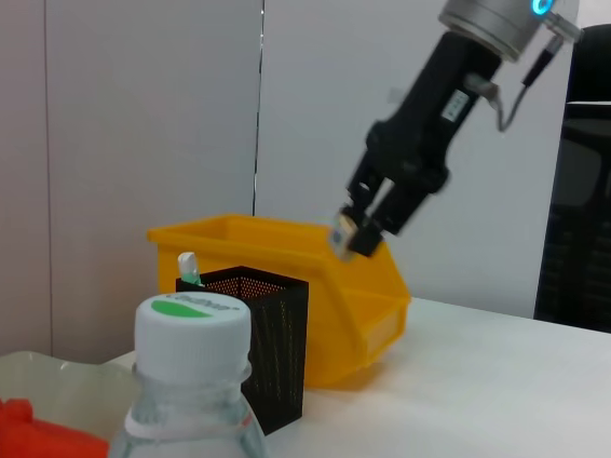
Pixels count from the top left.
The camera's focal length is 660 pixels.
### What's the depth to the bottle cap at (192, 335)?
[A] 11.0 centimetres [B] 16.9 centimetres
[B]

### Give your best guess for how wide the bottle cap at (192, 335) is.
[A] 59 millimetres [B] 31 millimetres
[B]

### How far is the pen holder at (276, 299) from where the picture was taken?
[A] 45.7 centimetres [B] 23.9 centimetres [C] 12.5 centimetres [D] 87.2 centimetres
[A]

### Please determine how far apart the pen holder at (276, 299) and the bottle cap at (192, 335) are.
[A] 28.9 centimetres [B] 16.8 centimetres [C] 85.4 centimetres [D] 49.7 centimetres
[A]

